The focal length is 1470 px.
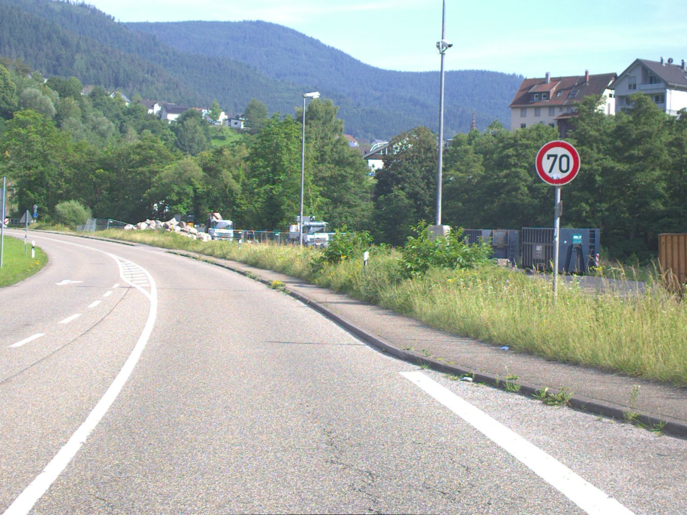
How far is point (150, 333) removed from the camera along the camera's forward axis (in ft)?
83.4

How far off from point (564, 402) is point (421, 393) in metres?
2.02

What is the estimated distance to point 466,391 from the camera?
1556 cm

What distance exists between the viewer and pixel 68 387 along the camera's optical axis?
52.3 ft

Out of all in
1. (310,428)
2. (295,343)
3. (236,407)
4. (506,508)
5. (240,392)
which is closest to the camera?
(506,508)

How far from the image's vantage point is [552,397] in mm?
14077

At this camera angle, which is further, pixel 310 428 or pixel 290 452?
pixel 310 428

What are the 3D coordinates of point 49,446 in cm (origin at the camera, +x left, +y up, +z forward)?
(228, -146, 1138)

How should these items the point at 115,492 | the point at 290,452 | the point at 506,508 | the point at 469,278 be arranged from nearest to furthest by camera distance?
the point at 506,508
the point at 115,492
the point at 290,452
the point at 469,278

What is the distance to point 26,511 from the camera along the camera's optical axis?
854cm

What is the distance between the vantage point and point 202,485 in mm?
9509

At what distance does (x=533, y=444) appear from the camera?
1141cm

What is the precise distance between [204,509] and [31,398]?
6.77m

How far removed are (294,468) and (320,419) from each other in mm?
2788

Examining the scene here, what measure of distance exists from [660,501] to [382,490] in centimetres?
176

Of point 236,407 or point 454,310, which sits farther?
point 454,310

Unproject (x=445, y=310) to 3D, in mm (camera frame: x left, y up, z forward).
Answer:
(-1792, -924, 25845)

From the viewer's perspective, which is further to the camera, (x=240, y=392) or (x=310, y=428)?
(x=240, y=392)

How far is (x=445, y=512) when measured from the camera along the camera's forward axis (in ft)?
28.2

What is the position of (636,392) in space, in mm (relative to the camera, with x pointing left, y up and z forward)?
(-2850, -1307, 14349)

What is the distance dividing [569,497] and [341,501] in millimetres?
1415

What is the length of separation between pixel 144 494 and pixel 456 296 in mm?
17754

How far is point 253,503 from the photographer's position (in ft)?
29.4
